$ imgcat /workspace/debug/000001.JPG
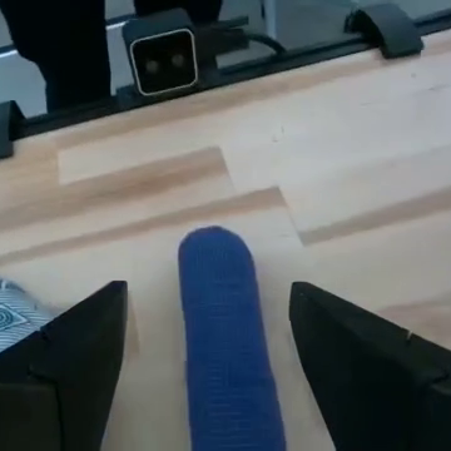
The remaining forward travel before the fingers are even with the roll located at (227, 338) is 0.051m.
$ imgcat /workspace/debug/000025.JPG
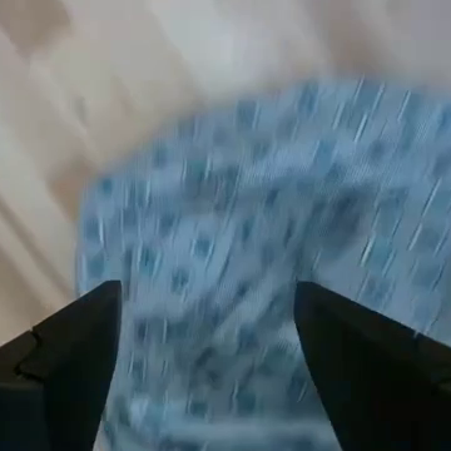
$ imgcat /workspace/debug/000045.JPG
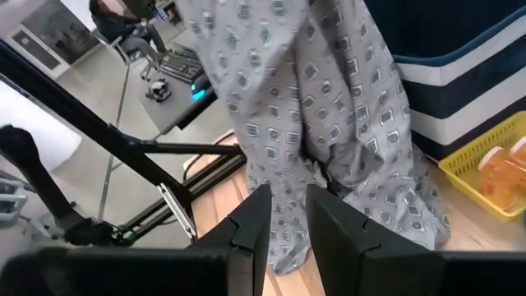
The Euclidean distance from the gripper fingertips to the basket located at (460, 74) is 0.309m.
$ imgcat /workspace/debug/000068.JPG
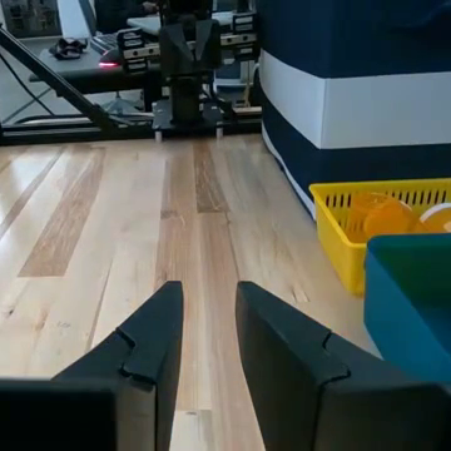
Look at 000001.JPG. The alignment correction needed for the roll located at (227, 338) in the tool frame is 0.014m right and 0.050m down.
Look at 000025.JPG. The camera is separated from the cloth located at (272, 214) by 0.271m.
